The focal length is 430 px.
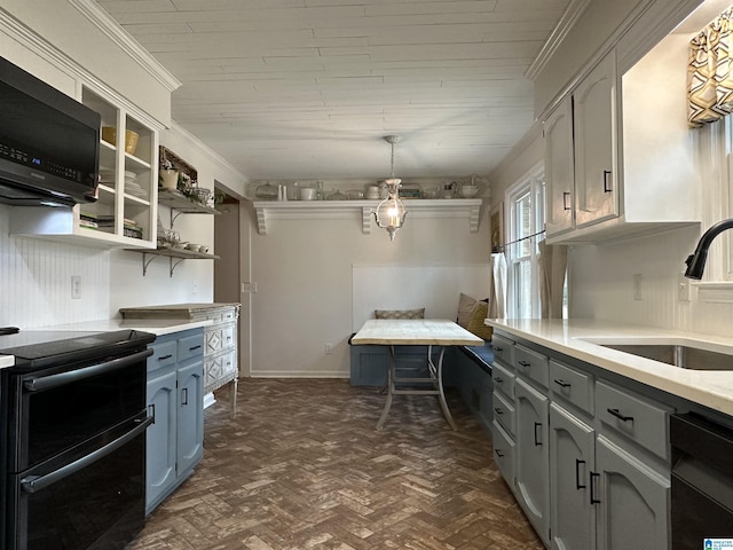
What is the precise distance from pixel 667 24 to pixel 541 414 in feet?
5.02

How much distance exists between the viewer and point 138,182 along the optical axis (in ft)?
8.92

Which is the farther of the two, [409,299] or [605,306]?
[409,299]

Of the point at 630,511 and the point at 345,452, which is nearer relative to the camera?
the point at 630,511

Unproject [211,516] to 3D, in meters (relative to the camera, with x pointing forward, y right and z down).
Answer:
(2.16, -0.78, 1.21)

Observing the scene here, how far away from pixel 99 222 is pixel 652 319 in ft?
9.35

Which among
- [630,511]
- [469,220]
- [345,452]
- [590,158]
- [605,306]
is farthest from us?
[469,220]

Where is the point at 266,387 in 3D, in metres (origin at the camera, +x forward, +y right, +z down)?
(4.96, -1.16, 1.30)

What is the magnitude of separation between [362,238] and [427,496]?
361 centimetres

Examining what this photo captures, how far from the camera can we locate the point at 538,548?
1874 millimetres

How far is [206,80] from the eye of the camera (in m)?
2.84

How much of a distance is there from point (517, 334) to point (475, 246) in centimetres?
353

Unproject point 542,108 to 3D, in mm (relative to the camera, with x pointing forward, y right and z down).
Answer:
(2611, 1070, -1014)

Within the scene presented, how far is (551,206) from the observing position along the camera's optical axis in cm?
256

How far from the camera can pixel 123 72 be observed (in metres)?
2.38

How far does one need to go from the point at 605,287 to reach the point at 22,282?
306 cm

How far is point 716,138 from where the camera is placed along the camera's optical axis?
5.63 feet

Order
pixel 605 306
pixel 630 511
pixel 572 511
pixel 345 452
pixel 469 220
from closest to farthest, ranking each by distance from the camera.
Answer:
pixel 630 511, pixel 572 511, pixel 605 306, pixel 345 452, pixel 469 220

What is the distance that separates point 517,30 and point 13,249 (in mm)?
2733

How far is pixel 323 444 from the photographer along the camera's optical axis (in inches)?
125

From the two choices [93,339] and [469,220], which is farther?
[469,220]

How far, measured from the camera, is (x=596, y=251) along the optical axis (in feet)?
8.52

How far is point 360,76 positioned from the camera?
9.12 ft
